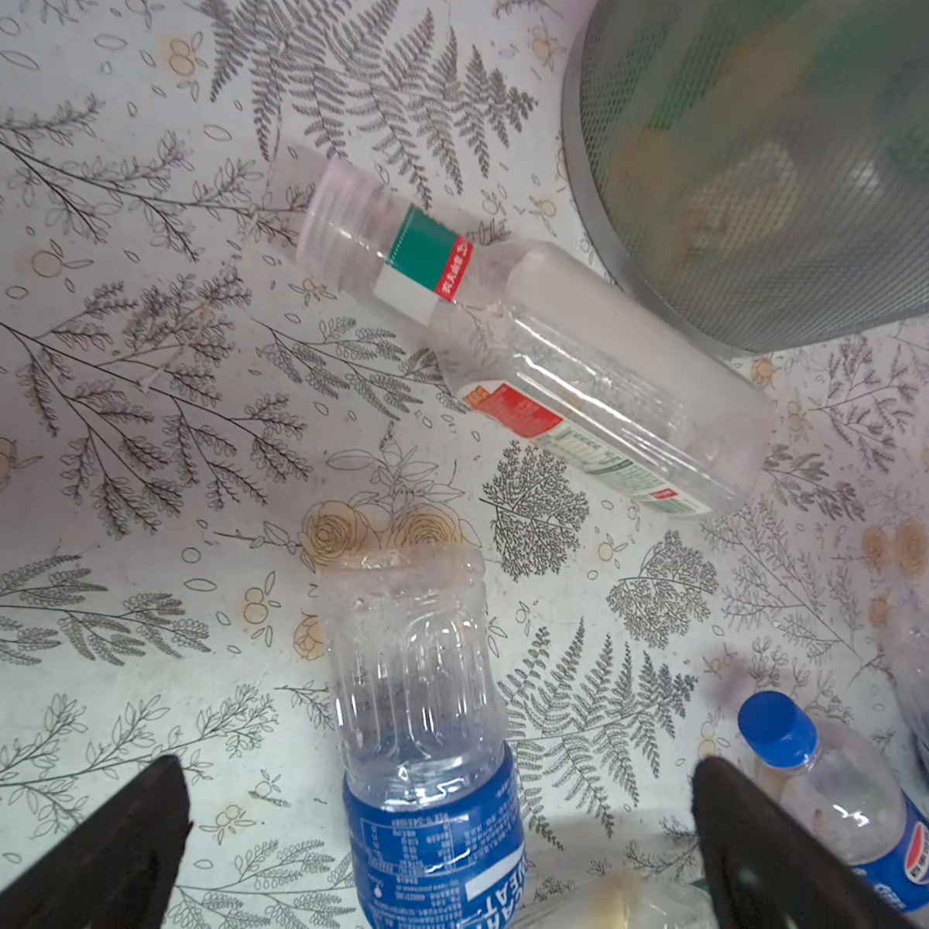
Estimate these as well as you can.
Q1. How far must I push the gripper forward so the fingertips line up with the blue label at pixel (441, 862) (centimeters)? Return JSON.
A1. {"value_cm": 3.4}

